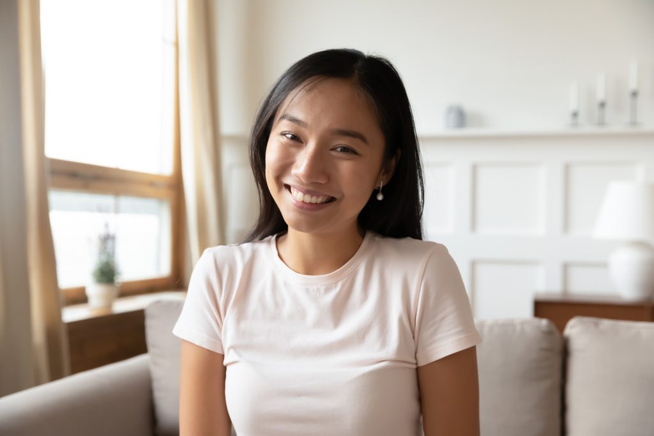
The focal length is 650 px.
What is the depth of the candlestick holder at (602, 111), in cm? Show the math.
Edges: (601, 100), (601, 126)
Actual size: about 14.5 cm
Size in the image = 126 - 100 = 26 px
Distance = focal length * actual size / size in the image = 650 * 14.5 / 26 = 362.5 cm
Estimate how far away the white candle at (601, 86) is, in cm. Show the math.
Edges: (601, 74), (601, 101)
Actual size: about 15.2 cm
Size in the image = 101 - 74 = 27 px
Distance = focal length * actual size / size in the image = 650 * 15.2 / 27 = 365.9 cm
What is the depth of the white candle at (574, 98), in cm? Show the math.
Edges: (574, 82), (574, 110)
Actual size: about 16.0 cm
Size in the image = 110 - 82 = 28 px
Distance = focal length * actual size / size in the image = 650 * 16.0 / 28 = 371.4 cm
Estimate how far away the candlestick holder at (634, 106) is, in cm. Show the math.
Edges: (633, 90), (633, 126)
Actual size: about 19.9 cm
Size in the image = 126 - 90 = 36 px
Distance = focal length * actual size / size in the image = 650 * 19.9 / 36 = 359.3 cm
